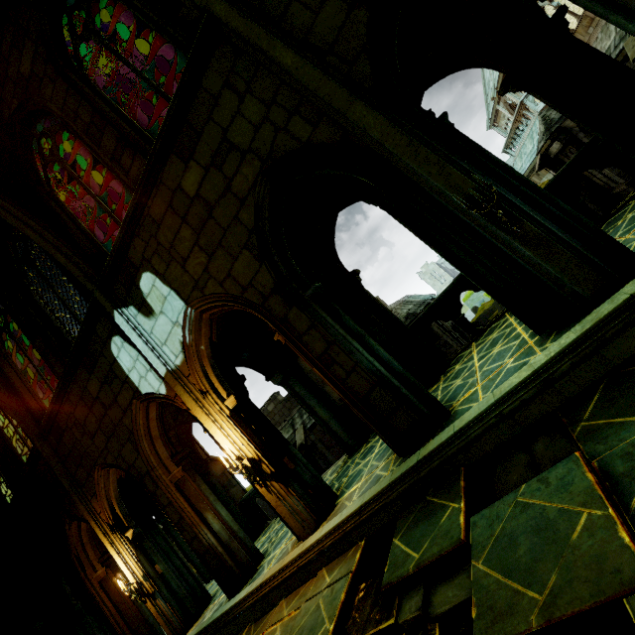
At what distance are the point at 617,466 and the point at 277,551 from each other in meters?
7.14

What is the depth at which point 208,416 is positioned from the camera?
21.2 ft

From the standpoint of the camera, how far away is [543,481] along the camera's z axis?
2531 millimetres

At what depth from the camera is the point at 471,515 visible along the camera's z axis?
123 inches

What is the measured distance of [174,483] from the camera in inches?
303

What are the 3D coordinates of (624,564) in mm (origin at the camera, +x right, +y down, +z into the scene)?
(1578, 1267, 1632)

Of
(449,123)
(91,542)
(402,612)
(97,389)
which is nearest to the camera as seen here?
(402,612)

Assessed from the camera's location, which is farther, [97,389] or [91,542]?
[91,542]

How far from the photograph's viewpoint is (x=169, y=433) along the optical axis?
847cm

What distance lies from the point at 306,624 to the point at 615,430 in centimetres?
403

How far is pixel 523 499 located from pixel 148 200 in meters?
7.36

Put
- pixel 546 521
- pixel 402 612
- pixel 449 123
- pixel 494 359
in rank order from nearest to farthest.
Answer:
pixel 546 521
pixel 402 612
pixel 449 123
pixel 494 359

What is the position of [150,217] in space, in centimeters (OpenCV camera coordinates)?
(-338, -202, 642)

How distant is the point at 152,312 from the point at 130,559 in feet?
23.6

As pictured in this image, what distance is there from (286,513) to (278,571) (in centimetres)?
86

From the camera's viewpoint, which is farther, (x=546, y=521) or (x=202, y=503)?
(x=202, y=503)

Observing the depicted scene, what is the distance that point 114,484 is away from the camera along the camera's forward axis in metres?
9.09

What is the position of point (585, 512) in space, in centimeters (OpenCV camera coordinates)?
(171, 124, 203)

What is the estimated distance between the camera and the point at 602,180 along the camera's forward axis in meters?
16.8

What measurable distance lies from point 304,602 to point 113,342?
6543mm

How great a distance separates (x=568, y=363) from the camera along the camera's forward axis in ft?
10.4

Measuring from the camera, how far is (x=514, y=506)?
8.45ft

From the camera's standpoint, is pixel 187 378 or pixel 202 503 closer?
pixel 187 378
